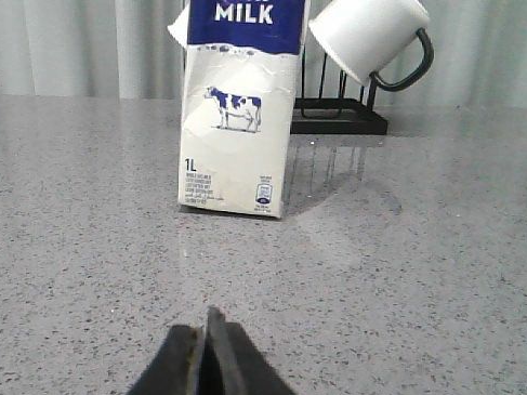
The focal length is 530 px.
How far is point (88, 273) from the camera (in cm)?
30.1
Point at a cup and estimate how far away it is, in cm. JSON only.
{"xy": [361, 33], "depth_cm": 52.0}
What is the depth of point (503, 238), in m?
0.350
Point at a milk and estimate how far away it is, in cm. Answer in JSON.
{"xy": [244, 42], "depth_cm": 32.6}
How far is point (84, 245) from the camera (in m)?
0.334
